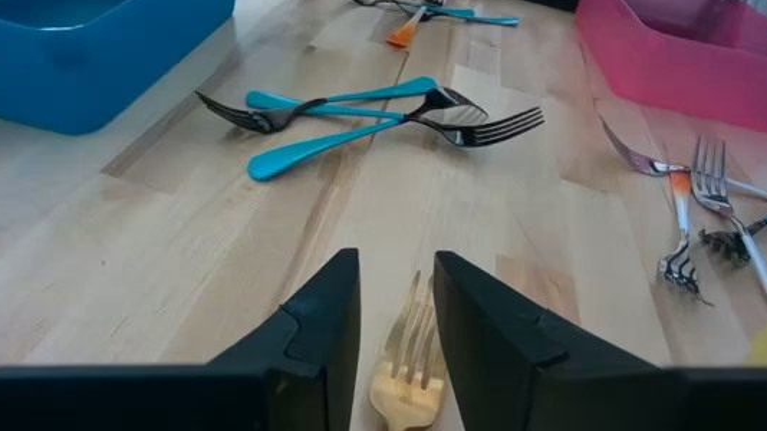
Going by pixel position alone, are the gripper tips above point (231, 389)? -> yes
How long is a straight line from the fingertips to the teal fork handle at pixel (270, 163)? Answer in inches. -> 7.0 inches
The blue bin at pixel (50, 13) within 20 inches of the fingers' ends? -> yes
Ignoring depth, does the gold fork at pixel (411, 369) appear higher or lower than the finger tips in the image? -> lower
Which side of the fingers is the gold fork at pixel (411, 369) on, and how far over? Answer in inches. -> 0.5 inches right
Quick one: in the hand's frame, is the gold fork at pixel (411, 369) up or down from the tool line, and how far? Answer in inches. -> 3.2 inches down
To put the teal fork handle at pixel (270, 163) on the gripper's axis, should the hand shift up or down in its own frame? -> down
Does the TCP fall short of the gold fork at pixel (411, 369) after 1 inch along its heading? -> yes
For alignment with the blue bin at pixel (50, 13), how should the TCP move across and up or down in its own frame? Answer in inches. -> 10.4 inches left, 2.4 inches up
